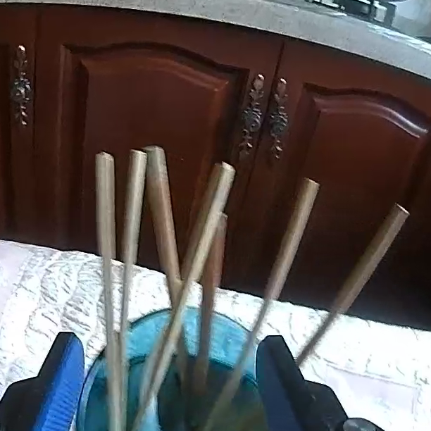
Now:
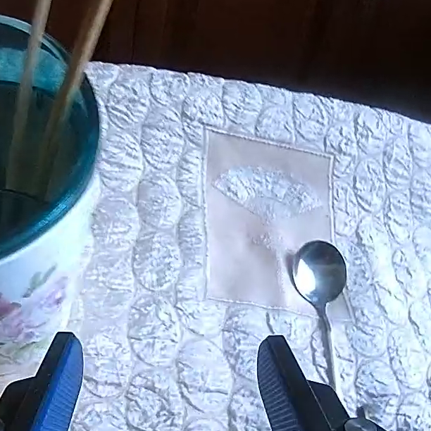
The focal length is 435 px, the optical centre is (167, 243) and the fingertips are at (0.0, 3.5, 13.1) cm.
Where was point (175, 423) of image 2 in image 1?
out of view
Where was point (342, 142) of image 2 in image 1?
[428, 374]
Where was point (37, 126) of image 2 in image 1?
[237, 407]
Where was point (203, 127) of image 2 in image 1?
[327, 364]
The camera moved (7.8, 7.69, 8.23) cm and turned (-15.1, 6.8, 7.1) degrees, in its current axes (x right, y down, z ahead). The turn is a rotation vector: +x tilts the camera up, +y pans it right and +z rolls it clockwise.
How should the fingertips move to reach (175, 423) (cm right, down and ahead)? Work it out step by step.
Match in image 1: out of view, so can't triangulate
Depth by eye ≈ 20.3 cm
Right of the camera ≈ 0.4 cm
Down from the camera ≈ 9.0 cm
Offset = (right, down, depth) - fingertips = (0.4, 9.0, 20.3) - (0.0, 3.5, 13.1) = (0.4, 5.5, 7.2) cm
If I closed now, would that point be between the fingertips? no
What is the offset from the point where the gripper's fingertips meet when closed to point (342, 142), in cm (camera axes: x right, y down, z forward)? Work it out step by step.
Match in image 1: (428, 374)
Lens distortion: too large to triangulate
Depth by eye ≈ 31.0 cm
Right of the camera ≈ 13.5 cm
Down from the camera ≈ -7.8 cm
Offset = (right, down, depth) - fingertips = (13.5, -7.8, 31.0) - (0.0, 3.5, 13.1) = (13.5, -11.3, 17.9) cm
If I closed now, would that point be between the fingertips? no
